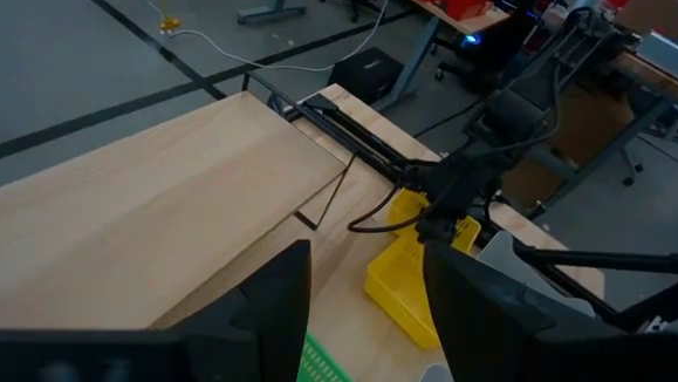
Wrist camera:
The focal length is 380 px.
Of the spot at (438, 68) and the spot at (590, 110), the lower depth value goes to the spot at (590, 110).
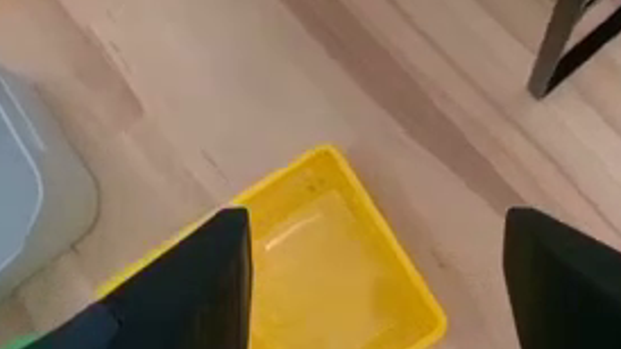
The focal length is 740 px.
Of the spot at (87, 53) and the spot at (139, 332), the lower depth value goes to the spot at (139, 332).
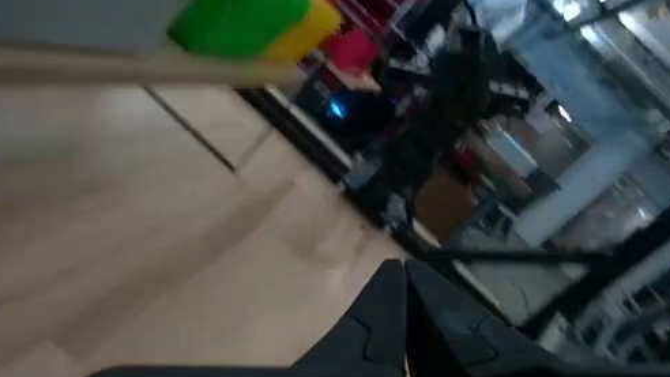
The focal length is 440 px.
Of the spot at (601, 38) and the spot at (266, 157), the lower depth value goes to the spot at (266, 157).
